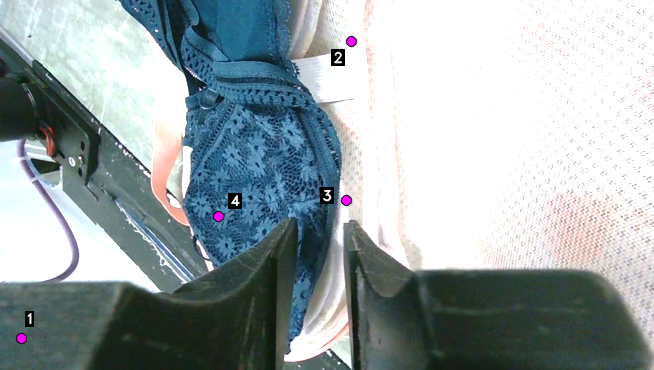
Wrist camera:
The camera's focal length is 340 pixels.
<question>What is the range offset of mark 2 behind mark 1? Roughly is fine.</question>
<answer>131 mm.</answer>
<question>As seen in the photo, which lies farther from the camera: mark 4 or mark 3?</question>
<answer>Mark 4.</answer>
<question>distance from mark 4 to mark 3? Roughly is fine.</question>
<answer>84 mm.</answer>
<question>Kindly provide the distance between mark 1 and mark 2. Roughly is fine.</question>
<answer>159 mm.</answer>
